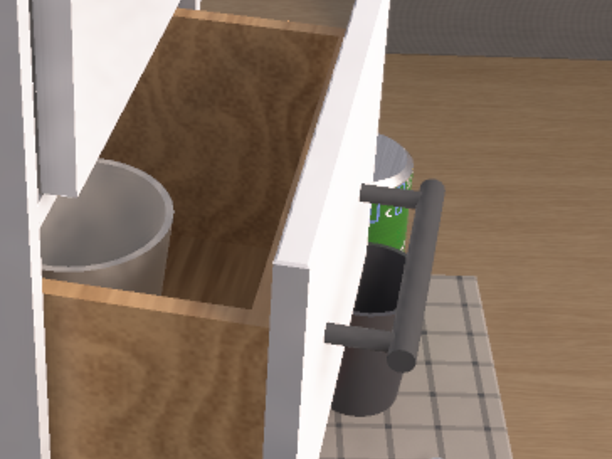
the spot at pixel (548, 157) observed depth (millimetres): 2720
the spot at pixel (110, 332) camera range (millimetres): 533
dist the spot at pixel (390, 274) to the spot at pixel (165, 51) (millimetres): 274
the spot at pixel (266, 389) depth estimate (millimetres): 533
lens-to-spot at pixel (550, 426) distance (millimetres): 2160
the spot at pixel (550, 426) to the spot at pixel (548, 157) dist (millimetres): 690
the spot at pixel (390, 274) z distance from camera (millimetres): 932
